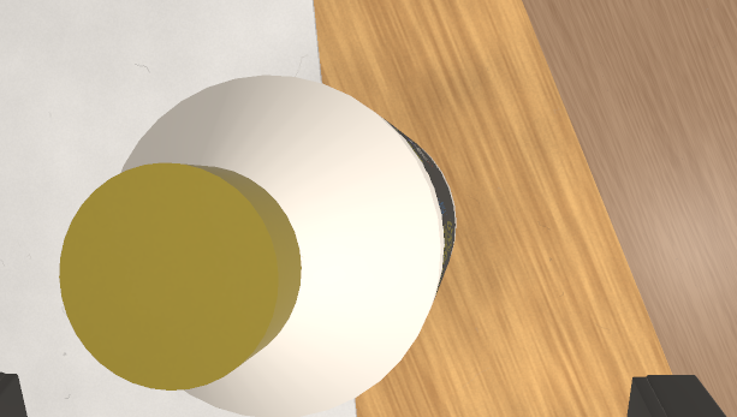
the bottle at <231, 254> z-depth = 0.10 m.
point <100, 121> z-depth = 0.27 m.
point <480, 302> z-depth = 0.26 m.
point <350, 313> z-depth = 0.13 m.
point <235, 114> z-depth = 0.13 m.
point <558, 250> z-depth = 0.25 m.
